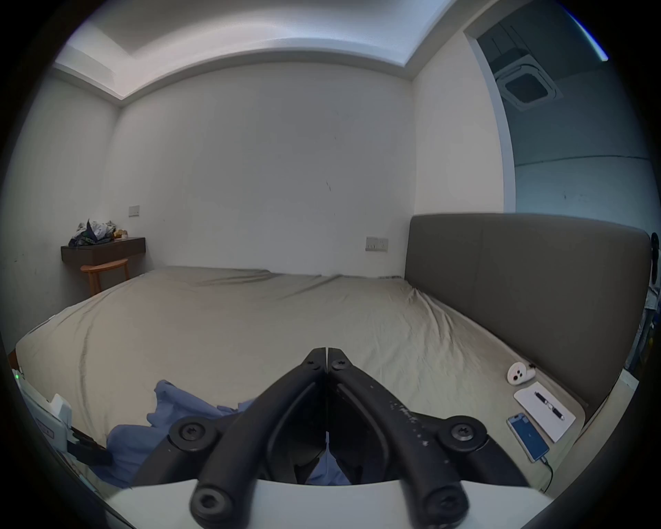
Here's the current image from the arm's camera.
Give me the depth of point x=283, y=239. In m, please. 1.356
Please give distance of point x=200, y=338 from point x=194, y=261. In m, please. 1.065
Can you tell how far point x=288, y=305 is from the camera in m? 0.850
I'm trying to figure out if point x=218, y=155 or point x=200, y=338 is closer to the camera. Which? point x=200, y=338
Point x=179, y=313 is how far from the camera in m? 0.623
